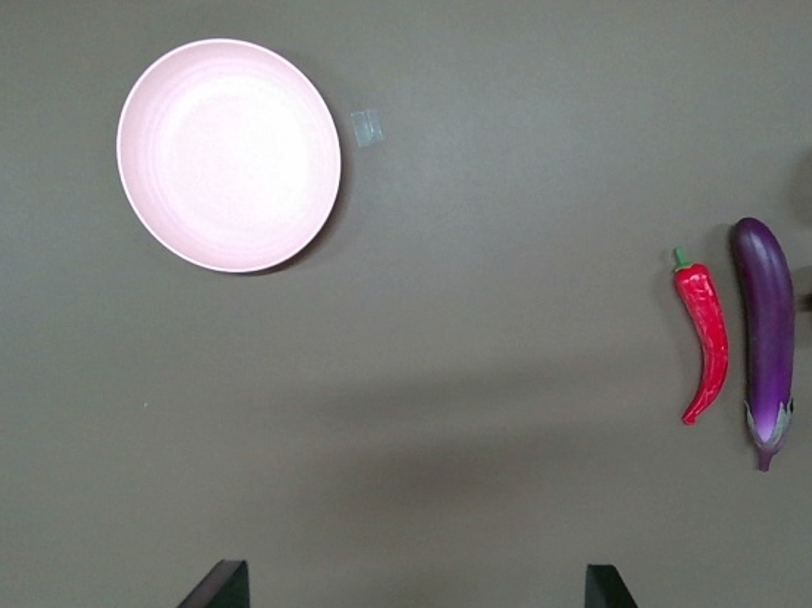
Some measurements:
Please check if the pink plate's width goes beyond 12 inches.
1. No
2. Yes
-> 1
Give the depth of the red chili pepper relative to the camera.
1. 12 inches
2. 35 inches
3. 7 inches
4. 21 inches
-> 4
